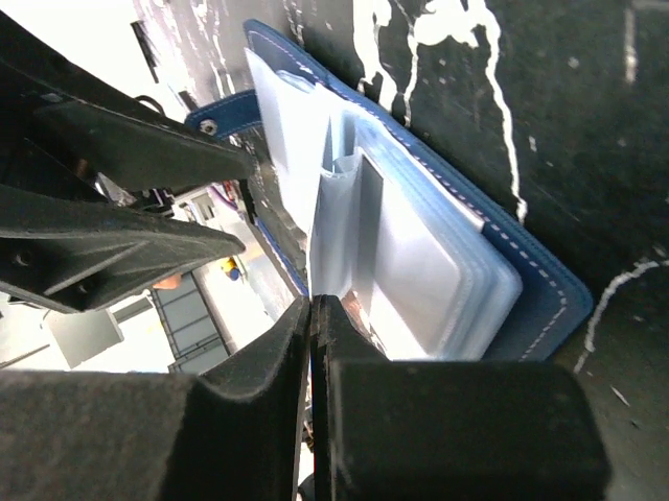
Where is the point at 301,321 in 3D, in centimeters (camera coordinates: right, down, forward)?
(-1.0, 1.9, 11.7)

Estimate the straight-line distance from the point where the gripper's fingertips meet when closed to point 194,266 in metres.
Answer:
0.063

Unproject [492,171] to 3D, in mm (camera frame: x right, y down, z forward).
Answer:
(36, -19, 94)

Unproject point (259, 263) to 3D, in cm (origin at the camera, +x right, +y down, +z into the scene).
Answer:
(-10.3, 1.2, 56.3)

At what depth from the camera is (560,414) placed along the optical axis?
1.26 inches

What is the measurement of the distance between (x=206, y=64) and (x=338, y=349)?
29.2 centimetres

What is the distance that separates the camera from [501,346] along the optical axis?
0.113m

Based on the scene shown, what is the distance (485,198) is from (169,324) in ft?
8.799

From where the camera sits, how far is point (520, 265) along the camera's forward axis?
0.093m

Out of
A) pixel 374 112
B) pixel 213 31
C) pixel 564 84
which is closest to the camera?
pixel 564 84

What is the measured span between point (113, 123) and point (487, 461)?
7.11 inches

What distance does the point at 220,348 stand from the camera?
2.537 meters

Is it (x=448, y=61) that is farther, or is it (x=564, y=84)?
(x=448, y=61)

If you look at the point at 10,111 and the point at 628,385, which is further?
the point at 10,111

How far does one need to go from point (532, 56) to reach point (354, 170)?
0.061 m

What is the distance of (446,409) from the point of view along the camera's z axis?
3.2 cm

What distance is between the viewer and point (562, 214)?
0.082 meters

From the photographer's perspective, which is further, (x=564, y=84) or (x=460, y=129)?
(x=460, y=129)

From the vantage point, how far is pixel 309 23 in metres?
0.139

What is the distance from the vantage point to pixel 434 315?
11.7 cm

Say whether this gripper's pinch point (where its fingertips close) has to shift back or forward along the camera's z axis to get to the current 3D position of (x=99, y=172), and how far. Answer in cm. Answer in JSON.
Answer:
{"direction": "forward", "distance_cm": 4.4}

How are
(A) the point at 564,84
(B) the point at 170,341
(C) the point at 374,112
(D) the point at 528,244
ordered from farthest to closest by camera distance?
(B) the point at 170,341, (C) the point at 374,112, (D) the point at 528,244, (A) the point at 564,84

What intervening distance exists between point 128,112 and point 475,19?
0.139 metres

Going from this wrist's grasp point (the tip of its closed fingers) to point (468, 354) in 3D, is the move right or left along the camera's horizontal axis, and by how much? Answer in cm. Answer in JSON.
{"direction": "right", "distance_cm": 4.5}

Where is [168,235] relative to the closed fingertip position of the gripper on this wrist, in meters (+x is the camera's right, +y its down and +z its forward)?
(-0.054, -0.024, 0.004)

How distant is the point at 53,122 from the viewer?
163 millimetres

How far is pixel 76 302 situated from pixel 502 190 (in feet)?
0.578
